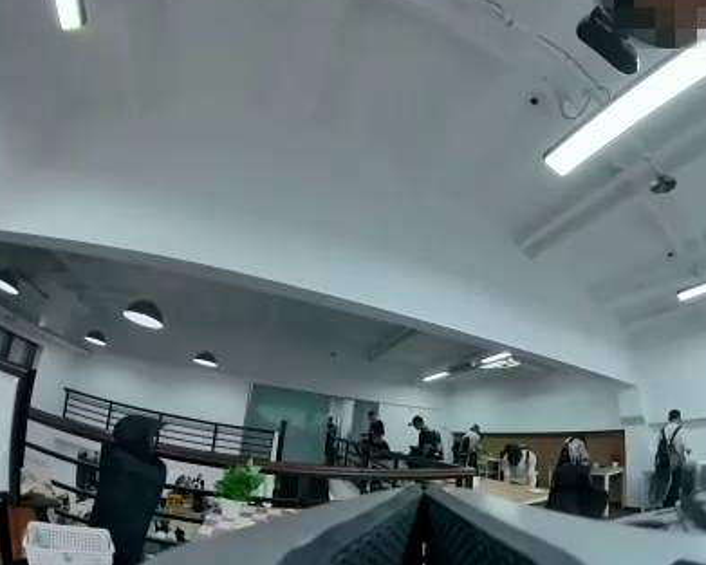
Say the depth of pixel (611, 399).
Looks like 3024 mm.
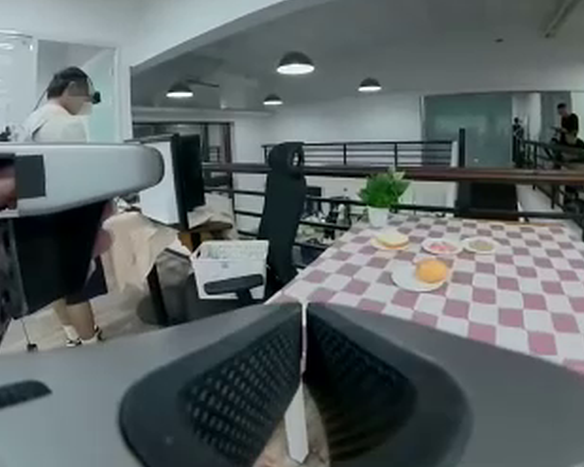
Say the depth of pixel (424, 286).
Looks like 801 mm.
